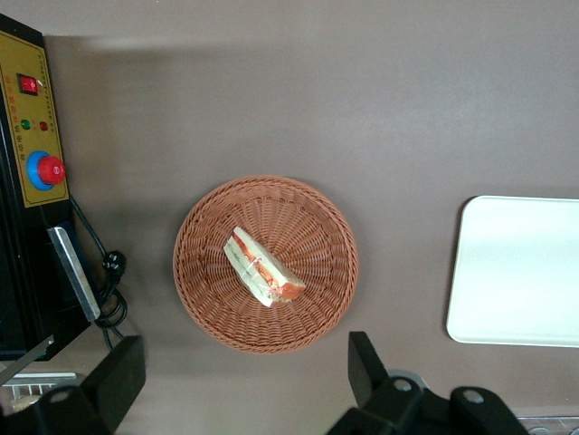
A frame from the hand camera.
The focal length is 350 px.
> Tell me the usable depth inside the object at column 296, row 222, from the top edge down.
About 4 centimetres.
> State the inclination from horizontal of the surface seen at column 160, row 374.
About 0 deg.
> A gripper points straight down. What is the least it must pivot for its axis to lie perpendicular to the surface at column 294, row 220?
About 6 deg.
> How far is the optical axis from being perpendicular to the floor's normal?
About 80 deg.
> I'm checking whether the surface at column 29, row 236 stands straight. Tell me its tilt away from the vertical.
About 3 deg.
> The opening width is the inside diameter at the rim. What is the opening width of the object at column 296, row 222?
About 28 centimetres.
